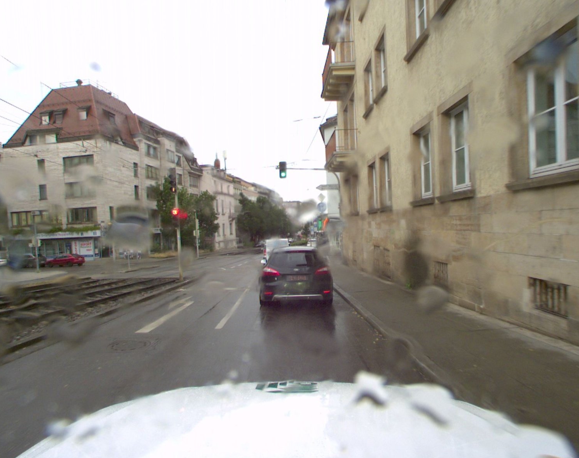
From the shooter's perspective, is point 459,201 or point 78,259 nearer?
point 459,201

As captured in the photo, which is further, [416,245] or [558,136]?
[416,245]

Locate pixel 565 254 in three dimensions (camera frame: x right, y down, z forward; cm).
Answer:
(341, 31, 472)

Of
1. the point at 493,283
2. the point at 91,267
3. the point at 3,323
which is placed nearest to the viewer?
the point at 493,283

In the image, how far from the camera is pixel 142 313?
342 inches

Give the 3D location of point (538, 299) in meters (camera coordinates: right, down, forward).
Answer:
(3.56, 1.00, 5.45)

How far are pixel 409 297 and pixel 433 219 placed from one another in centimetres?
188

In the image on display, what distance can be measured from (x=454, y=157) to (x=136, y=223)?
50036mm

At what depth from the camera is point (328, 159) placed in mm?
18804

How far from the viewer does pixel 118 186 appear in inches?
1889

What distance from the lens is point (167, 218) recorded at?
50.3 metres

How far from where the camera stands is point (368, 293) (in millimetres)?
10194

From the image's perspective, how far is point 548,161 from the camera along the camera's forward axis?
556 centimetres

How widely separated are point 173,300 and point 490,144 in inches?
336

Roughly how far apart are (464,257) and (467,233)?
49cm

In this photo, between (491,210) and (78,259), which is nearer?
(491,210)

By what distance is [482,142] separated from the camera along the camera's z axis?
258 inches

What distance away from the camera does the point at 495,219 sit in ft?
20.4

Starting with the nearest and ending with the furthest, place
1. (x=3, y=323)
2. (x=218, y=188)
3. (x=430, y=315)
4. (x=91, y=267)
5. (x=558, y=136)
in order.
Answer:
(x=558, y=136) → (x=430, y=315) → (x=3, y=323) → (x=91, y=267) → (x=218, y=188)

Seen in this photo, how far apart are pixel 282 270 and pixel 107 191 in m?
43.6

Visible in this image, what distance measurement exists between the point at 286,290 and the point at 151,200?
5093 cm

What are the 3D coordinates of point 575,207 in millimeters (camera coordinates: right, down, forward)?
(3376, -242, 4535)

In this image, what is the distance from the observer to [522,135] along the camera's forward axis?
570 centimetres
